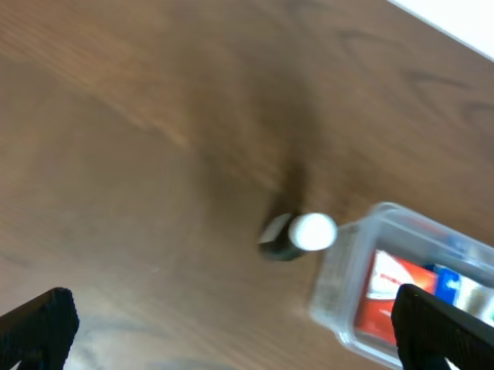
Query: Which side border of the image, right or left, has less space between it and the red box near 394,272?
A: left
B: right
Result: B: right
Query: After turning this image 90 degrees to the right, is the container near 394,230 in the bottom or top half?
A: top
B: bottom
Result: B: bottom
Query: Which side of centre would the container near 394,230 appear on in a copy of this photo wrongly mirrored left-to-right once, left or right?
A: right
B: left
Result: B: left
